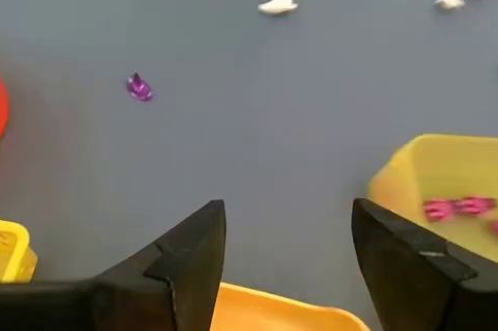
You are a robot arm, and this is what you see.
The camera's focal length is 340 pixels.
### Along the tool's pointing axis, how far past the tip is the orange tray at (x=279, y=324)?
7.2 centimetres.

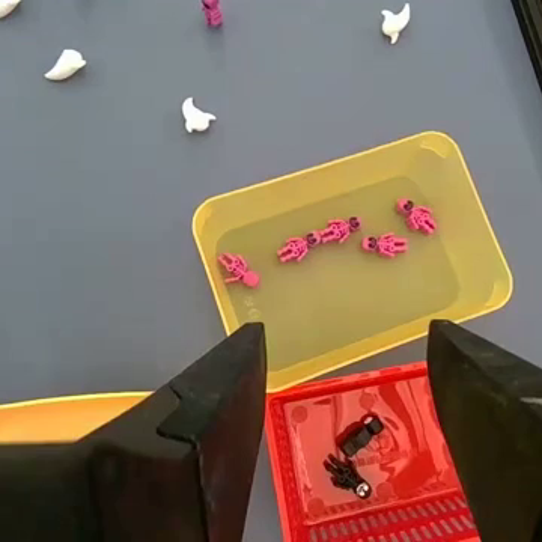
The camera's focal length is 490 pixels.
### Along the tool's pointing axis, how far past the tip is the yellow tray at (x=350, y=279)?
25.0 centimetres.

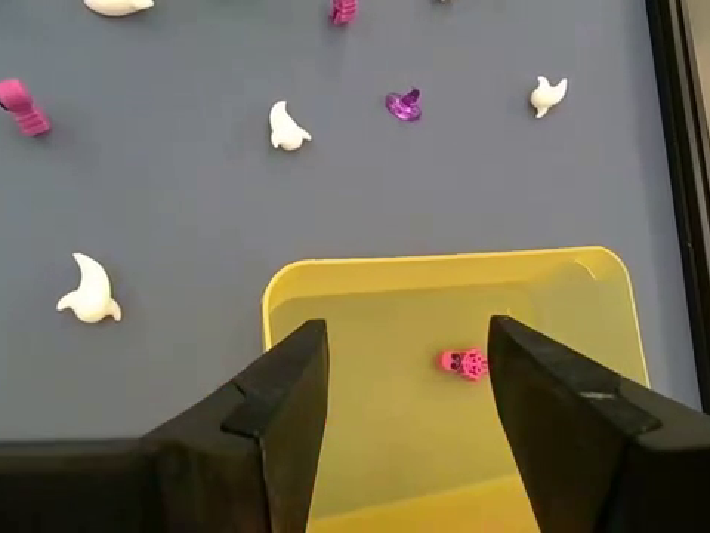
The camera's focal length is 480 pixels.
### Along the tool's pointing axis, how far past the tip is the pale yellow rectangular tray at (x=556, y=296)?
16.3 centimetres.

